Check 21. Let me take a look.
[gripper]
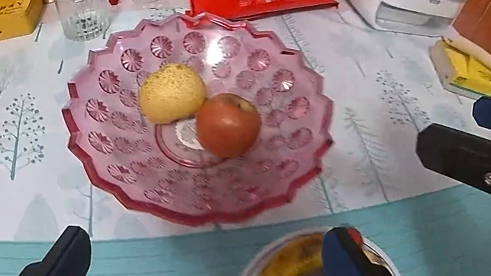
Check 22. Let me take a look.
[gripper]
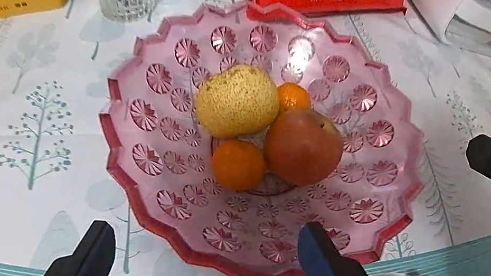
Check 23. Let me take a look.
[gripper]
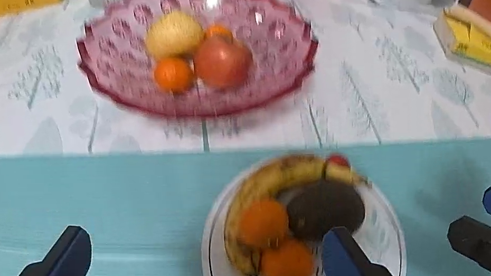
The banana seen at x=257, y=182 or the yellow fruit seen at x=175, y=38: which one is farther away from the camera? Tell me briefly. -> The yellow fruit, I'd say.
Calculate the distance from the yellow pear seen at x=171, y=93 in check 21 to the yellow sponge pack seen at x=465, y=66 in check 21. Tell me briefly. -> Close to 52.2 cm.
